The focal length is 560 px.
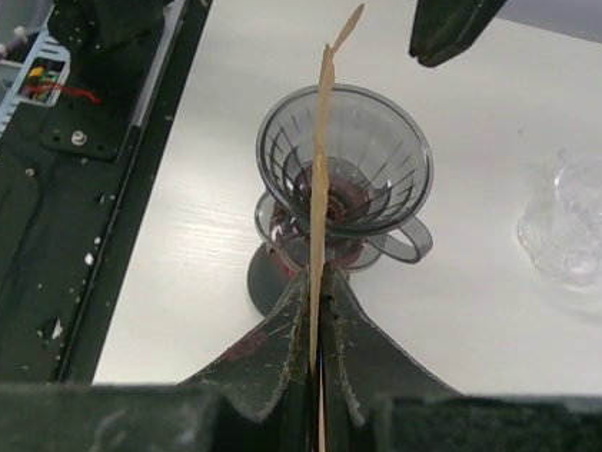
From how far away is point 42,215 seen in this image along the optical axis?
1.638 feet

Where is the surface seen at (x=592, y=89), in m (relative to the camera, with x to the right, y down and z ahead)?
(0.375, -0.175, 0.689)

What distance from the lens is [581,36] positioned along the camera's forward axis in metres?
0.81

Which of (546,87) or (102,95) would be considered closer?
(102,95)

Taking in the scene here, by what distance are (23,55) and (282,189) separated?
39.7 centimetres

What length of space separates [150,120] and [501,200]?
37.4 centimetres

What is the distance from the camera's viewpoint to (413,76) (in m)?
0.65

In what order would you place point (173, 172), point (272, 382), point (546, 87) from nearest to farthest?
point (272, 382)
point (173, 172)
point (546, 87)

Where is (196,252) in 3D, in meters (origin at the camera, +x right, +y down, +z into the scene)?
(-0.093, 0.023, 0.509)

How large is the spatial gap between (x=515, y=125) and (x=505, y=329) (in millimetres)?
254

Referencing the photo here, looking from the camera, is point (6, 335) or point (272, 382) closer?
point (272, 382)

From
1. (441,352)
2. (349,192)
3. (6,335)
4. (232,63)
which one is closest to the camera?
(349,192)

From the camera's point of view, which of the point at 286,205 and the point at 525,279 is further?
the point at 525,279

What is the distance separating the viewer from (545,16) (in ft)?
2.60

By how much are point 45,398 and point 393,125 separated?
13.15 inches

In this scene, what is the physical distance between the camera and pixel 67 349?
457 millimetres

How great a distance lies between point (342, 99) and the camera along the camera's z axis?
35.3 cm

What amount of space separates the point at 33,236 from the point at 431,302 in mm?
356

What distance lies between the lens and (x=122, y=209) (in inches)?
20.59

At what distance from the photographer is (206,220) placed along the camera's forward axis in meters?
0.53

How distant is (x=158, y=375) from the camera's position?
45.7cm

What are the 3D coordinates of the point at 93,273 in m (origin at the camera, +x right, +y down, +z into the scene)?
(-0.176, 0.040, 0.489)

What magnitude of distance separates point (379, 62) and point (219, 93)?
0.637ft
